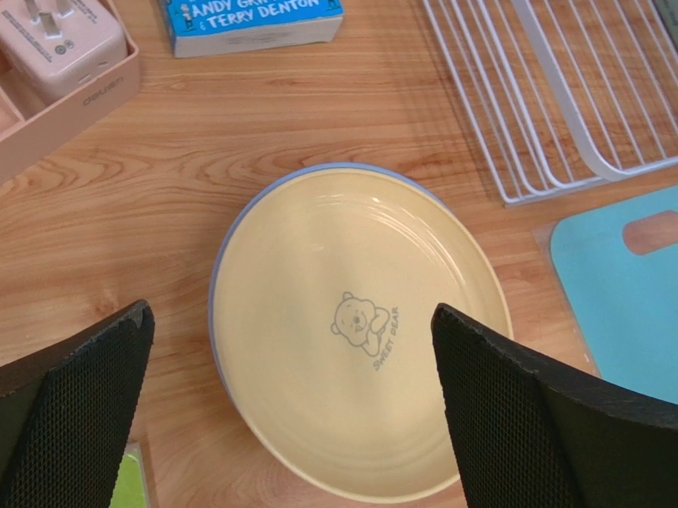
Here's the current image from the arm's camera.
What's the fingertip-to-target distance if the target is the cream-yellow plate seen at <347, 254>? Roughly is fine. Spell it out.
One hundred ninety-six millimetres

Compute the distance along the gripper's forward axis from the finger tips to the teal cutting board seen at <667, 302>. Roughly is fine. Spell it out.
One hundred fifty-five millimetres

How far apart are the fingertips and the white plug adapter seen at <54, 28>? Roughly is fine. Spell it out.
Two hundred twenty-five millimetres

